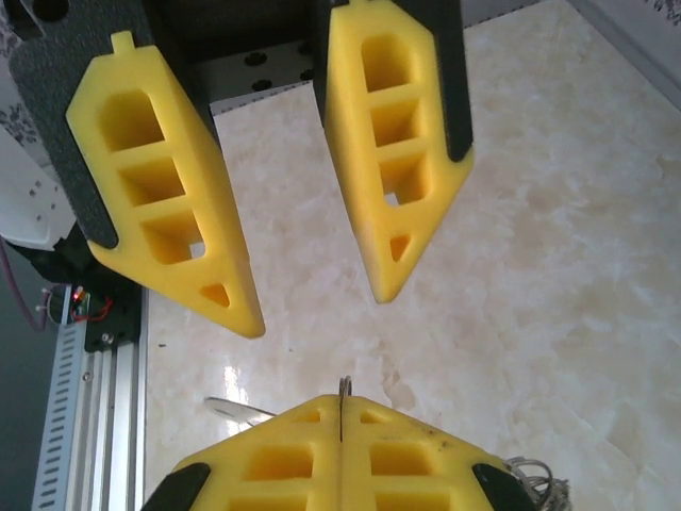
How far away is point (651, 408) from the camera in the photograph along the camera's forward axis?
1.190ft

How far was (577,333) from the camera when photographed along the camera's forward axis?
0.41 metres

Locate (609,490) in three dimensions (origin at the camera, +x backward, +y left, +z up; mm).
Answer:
(-342, -221, -190)

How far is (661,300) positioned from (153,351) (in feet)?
1.81

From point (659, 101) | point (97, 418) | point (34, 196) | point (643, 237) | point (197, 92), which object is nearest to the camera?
point (197, 92)

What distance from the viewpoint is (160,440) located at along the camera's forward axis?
446 mm

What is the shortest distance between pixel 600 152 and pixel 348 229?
1.045ft

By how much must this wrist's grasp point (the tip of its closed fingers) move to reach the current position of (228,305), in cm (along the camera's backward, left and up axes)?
(0.0, 2.6, 2.5)

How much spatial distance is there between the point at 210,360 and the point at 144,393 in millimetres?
85

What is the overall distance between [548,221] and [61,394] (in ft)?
2.00

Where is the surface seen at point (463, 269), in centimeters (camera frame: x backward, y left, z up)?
(-46.5, -13.6, -1.1)

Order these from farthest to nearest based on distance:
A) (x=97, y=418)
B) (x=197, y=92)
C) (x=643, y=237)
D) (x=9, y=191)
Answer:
(x=97, y=418) → (x=643, y=237) → (x=9, y=191) → (x=197, y=92)

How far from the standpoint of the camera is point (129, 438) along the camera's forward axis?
0.46 meters

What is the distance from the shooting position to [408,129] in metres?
0.10

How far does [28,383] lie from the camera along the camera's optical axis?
51.9 centimetres

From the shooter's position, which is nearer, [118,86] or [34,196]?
[118,86]

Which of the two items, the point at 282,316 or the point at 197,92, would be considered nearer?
the point at 197,92

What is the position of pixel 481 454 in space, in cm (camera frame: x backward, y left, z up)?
(-6.6, -2.2, -3.1)

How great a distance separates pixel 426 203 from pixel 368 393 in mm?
363

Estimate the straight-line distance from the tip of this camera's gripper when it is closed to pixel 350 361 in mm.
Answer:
357

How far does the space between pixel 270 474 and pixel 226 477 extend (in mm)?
15

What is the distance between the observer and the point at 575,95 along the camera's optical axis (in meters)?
0.55

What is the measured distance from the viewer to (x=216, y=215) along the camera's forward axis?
3.42 inches

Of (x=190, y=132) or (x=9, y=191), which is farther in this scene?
(x=9, y=191)

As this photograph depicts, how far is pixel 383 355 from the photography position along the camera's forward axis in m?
0.44

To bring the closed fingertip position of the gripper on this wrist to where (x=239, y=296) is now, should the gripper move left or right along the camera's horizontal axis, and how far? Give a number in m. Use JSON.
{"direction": "left", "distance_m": 0.023}

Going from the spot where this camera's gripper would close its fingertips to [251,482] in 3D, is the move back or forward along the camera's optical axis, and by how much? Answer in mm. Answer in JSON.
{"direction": "back", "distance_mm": 34}
